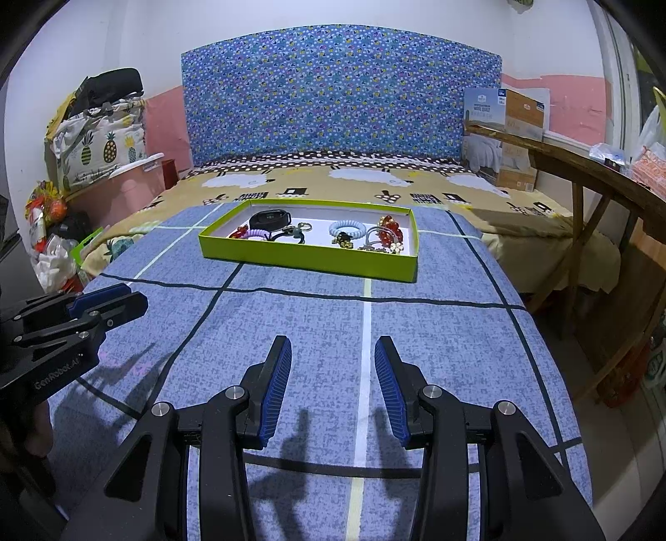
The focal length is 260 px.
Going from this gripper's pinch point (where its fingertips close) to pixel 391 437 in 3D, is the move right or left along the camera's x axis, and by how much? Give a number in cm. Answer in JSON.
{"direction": "right", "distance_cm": 3.6}

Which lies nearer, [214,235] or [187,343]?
[187,343]

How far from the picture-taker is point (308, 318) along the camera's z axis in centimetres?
22.7

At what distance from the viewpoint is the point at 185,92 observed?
3.478 ft

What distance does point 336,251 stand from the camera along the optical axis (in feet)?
0.882

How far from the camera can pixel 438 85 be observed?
3.438 ft

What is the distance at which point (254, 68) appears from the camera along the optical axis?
3.349ft

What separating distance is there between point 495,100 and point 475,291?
1.196 m

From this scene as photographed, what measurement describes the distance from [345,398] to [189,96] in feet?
5.712

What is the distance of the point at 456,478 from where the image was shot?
0.135 feet

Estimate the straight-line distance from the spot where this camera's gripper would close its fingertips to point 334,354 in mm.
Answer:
69

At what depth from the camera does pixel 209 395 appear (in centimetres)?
15.7

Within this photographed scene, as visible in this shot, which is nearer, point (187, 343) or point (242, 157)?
point (187, 343)

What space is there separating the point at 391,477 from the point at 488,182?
4.355 feet

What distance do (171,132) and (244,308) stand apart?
1.648m

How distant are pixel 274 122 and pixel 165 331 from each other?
1392 millimetres

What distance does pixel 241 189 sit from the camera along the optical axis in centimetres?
83.1

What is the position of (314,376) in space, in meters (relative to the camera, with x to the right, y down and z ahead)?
(-0.012, 0.070, 0.177)

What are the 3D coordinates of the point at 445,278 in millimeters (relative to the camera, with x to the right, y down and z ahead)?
(131, -1, 275)

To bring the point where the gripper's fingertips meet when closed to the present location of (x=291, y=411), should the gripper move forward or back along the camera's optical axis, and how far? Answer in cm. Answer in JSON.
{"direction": "forward", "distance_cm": 2.3}

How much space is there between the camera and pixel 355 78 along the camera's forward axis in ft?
3.521

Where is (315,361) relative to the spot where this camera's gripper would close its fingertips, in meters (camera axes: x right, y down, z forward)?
(-0.013, 0.026, 0.059)

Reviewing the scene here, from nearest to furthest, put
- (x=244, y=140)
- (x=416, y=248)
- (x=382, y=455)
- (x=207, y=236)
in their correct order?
(x=382, y=455)
(x=416, y=248)
(x=207, y=236)
(x=244, y=140)

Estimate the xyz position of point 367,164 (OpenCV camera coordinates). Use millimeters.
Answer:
(180, -567, 1170)

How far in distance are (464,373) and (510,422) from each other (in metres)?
0.129

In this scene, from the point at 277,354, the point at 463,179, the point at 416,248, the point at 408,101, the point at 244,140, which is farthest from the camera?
the point at 244,140
